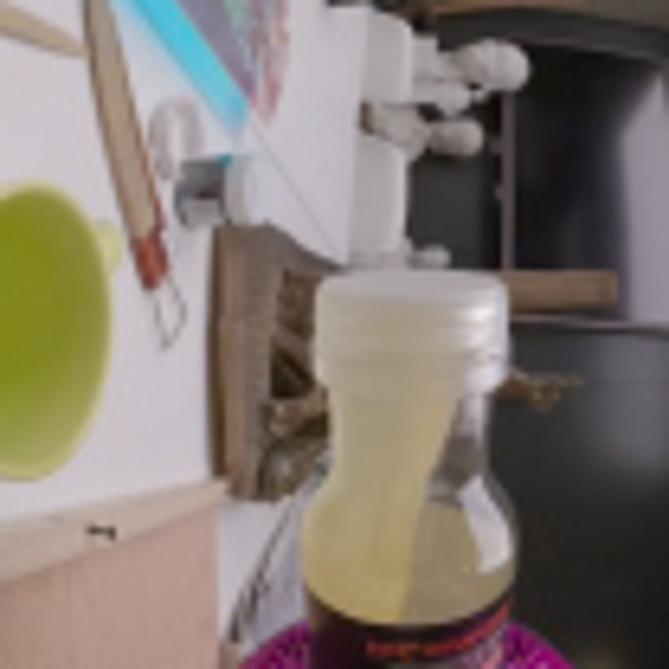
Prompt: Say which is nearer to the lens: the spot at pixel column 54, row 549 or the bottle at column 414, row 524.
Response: bottle at column 414, row 524

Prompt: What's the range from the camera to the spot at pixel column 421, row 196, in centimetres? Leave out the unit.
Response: 256.3

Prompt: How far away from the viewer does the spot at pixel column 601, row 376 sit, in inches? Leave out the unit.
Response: 94.1

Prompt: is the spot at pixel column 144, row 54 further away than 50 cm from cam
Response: no

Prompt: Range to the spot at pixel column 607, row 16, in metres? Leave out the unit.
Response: 2.467

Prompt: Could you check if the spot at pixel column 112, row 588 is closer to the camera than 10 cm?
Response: no

